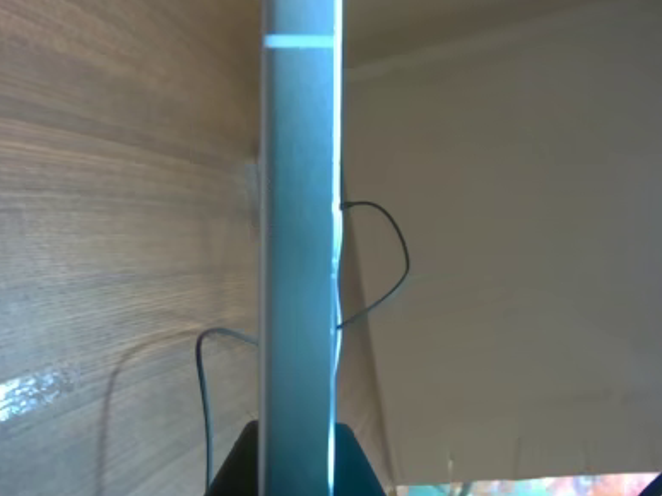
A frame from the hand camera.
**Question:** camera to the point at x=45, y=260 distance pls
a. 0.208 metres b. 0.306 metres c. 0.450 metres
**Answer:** b.

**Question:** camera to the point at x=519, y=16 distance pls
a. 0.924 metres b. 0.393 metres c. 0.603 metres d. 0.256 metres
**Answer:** a.

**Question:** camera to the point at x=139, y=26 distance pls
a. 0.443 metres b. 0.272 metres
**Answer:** a.

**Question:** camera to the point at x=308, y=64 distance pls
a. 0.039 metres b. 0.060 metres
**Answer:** b.

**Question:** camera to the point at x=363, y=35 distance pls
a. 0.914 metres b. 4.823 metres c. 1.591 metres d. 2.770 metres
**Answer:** a.

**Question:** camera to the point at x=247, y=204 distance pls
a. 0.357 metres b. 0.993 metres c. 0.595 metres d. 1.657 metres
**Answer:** c.

